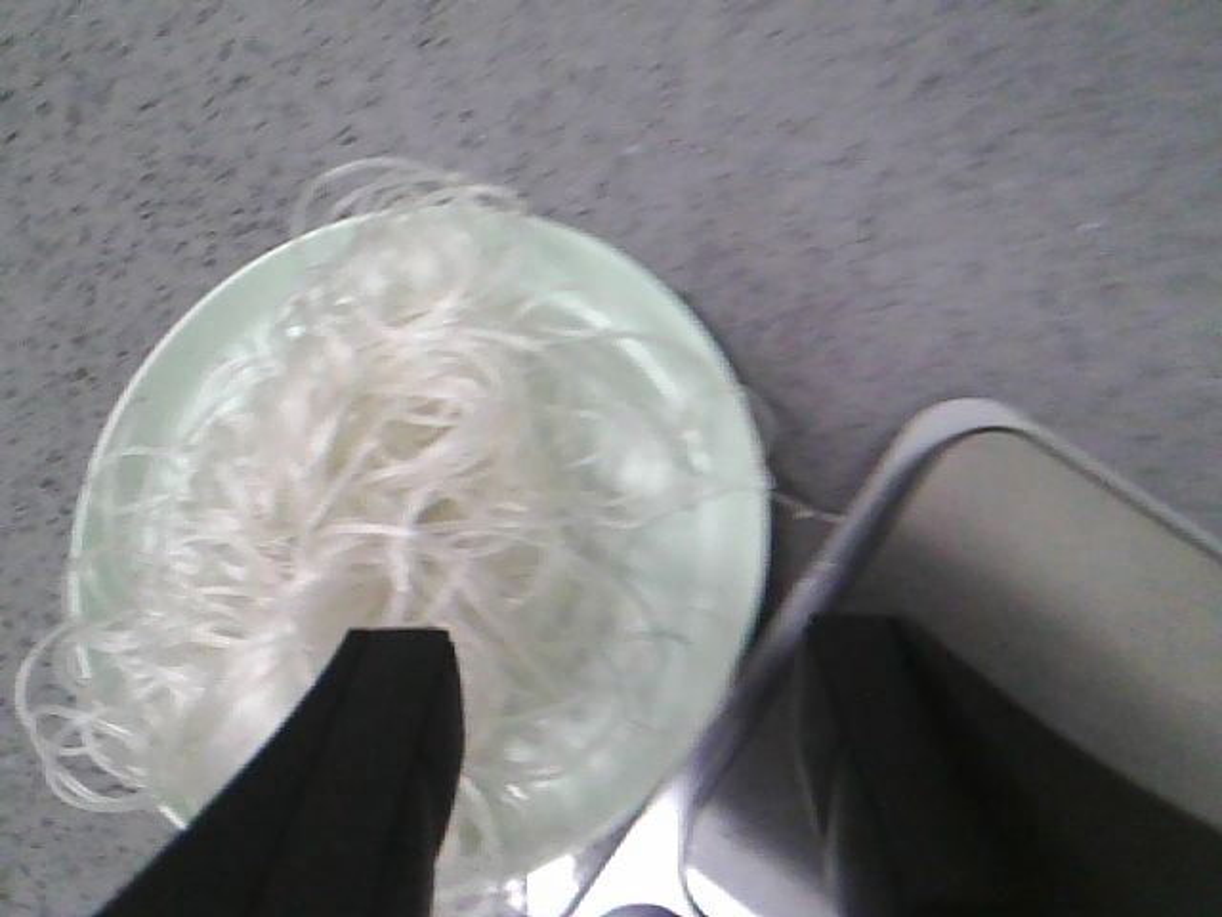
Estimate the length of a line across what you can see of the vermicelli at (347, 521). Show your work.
Real size ≈ 14.9 cm
Edges: (158, 443), (663, 652)
Size in pixels = √((663 - 158)² + (652 - 443)²) = 547 px
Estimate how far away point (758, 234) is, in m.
0.286
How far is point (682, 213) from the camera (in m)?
0.287
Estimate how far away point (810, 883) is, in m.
0.223
